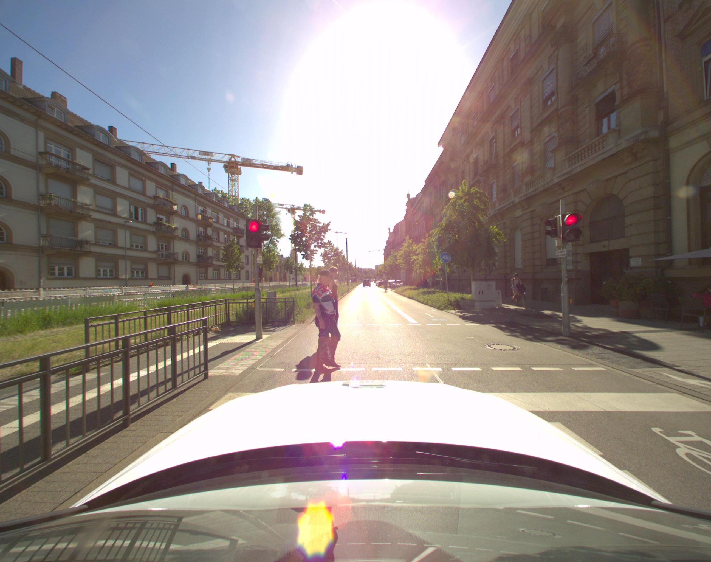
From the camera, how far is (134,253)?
28886 millimetres

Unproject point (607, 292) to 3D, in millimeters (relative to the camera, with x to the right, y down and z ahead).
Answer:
(9012, 462, 9690)

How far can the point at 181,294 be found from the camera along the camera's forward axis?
66.5 feet

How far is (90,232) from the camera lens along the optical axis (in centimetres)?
2436

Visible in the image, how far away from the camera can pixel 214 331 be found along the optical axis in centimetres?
839

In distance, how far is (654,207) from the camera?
9527mm

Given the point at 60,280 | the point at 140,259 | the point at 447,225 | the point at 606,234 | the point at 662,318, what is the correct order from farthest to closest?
the point at 140,259
the point at 60,280
the point at 447,225
the point at 606,234
the point at 662,318

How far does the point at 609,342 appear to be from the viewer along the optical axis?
20.2 ft

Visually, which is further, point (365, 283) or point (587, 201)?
point (365, 283)

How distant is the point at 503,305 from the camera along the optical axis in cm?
1504

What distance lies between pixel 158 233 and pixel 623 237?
133 ft

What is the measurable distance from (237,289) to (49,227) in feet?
48.5

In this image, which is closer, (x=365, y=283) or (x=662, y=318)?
(x=662, y=318)

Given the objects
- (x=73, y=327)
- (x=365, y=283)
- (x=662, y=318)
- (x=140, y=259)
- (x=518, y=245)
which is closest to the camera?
(x=662, y=318)

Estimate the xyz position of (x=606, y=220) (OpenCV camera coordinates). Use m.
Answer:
(10.98, -2.59, 11.88)

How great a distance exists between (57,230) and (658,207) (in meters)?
37.7

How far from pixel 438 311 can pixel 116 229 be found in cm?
3228

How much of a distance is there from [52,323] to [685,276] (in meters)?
22.8

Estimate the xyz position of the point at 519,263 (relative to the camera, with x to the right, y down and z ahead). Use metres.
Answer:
(11.22, -1.14, 18.80)

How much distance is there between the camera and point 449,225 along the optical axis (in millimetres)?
15563

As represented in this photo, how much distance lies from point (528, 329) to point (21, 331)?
17.0 m

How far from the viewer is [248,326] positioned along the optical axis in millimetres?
9326

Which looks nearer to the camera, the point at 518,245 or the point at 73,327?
the point at 73,327
